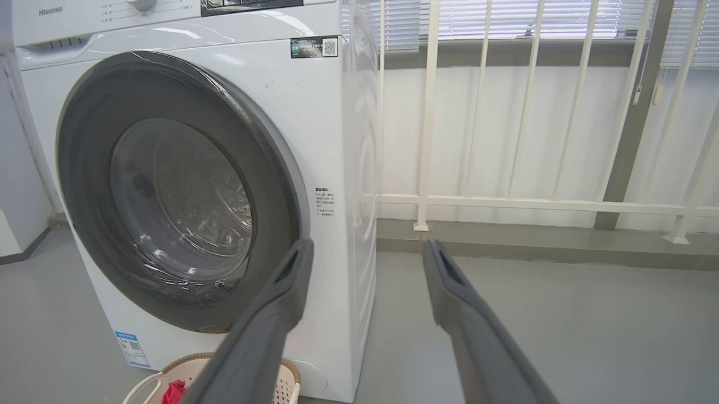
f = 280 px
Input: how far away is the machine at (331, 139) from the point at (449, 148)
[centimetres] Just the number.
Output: 96
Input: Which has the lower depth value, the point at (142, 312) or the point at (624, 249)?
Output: point at (142, 312)
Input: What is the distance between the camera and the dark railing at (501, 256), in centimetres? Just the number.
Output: dark railing not visible
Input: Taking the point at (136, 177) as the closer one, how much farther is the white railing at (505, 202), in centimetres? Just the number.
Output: 66
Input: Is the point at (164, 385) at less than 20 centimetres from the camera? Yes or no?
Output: no
